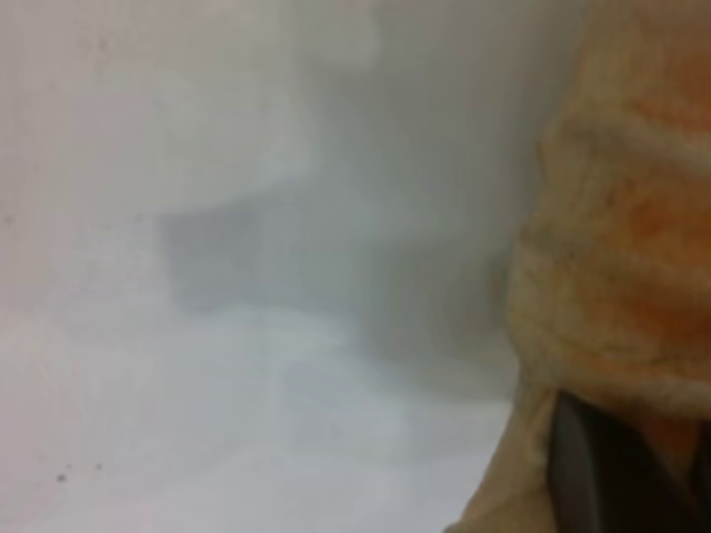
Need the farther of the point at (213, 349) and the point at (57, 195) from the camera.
point at (213, 349)
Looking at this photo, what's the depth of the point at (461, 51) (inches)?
5.0
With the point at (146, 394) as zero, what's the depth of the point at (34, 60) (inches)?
-1.8
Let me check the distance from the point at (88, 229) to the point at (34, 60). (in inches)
1.3
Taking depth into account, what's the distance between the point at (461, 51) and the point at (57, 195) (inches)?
3.2
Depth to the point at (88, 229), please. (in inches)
5.3
